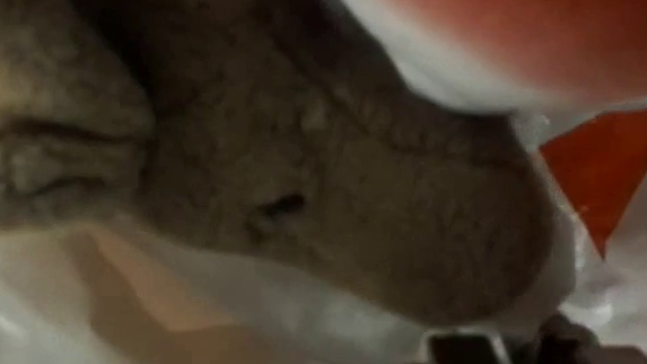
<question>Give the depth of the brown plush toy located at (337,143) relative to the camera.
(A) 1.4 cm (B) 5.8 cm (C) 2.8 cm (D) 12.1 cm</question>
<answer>(D) 12.1 cm</answer>
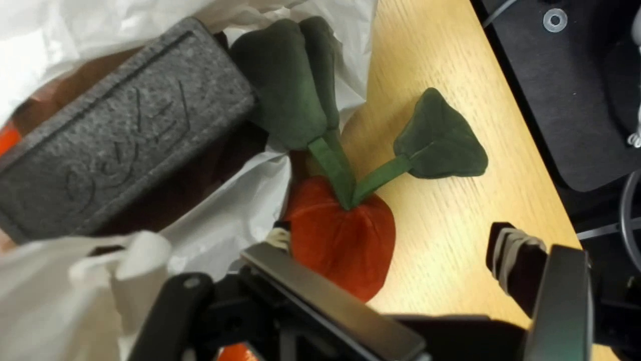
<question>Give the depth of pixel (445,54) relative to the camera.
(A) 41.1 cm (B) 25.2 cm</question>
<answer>(B) 25.2 cm</answer>
